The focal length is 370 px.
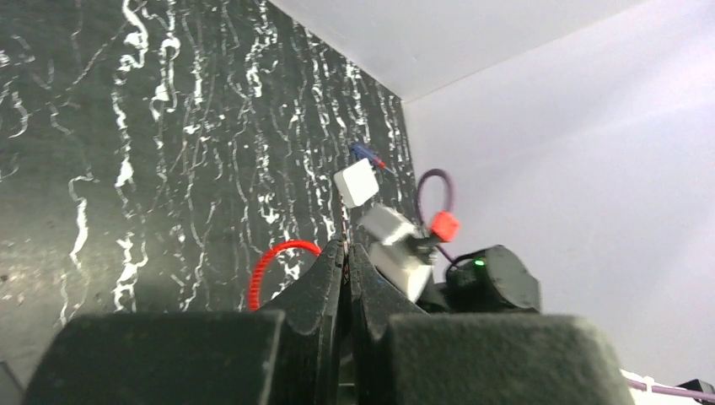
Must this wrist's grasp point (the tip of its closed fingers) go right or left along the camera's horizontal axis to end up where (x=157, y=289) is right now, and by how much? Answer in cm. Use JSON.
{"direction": "left", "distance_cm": 18.6}

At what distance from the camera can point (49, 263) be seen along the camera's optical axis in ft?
0.947

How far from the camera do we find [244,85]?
0.522 meters

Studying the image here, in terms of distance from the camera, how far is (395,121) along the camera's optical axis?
0.949m

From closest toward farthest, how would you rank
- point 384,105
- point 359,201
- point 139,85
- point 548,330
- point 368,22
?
point 548,330 < point 139,85 < point 359,201 < point 368,22 < point 384,105

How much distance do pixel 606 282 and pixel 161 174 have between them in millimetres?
832

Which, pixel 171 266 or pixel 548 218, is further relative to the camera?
pixel 548 218

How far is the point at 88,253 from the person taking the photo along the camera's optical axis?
1.027 ft

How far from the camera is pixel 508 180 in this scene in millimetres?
868

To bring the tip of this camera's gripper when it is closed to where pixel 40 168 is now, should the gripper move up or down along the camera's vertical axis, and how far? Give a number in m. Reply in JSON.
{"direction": "up", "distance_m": 0.049}

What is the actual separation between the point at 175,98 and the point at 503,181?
733 mm

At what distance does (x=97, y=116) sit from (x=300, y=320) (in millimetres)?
374

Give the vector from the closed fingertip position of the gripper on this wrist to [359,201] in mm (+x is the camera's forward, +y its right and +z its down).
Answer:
(512, 18, -26)

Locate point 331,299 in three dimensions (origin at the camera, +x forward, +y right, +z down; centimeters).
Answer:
(8.9, -0.5, 2.3)

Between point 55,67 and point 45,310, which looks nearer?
point 45,310

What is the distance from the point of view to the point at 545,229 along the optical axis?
0.814 meters

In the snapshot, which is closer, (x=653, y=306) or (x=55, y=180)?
(x=55, y=180)

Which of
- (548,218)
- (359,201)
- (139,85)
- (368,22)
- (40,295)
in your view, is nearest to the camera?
(40,295)

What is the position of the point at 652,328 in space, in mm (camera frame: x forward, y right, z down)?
(693, 581, 236)

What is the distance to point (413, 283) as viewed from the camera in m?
0.286

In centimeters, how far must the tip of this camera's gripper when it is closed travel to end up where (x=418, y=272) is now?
15.1

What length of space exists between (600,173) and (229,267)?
2.517 feet

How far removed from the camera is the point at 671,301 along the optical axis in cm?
68.1

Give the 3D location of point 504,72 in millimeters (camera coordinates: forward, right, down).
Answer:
(900, 382, -330)

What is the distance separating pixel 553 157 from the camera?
0.819m

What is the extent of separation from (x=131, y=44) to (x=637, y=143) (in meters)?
0.894

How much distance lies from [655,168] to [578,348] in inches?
35.63
